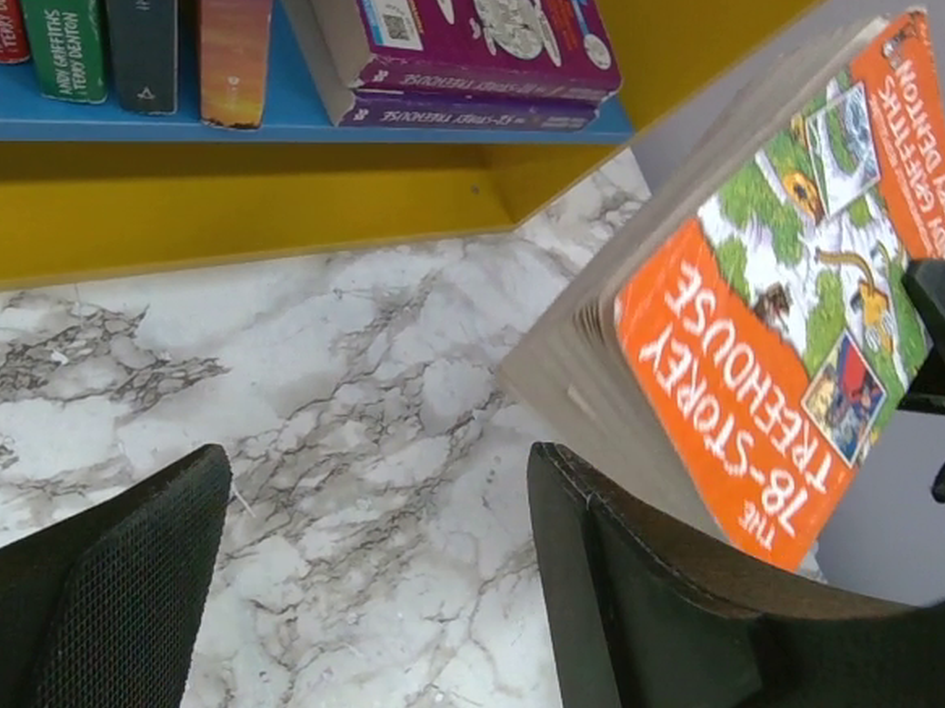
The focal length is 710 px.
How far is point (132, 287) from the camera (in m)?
0.40
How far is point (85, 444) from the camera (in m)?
0.36
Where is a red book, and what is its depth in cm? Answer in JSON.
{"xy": [7, 25], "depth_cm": 23.3}
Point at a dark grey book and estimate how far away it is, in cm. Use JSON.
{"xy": [135, 76], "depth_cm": 25.7}
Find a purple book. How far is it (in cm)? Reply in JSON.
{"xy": [454, 33], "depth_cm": 34.0}
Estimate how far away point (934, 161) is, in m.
0.29
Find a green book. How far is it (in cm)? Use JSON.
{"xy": [78, 49], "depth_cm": 23.7}
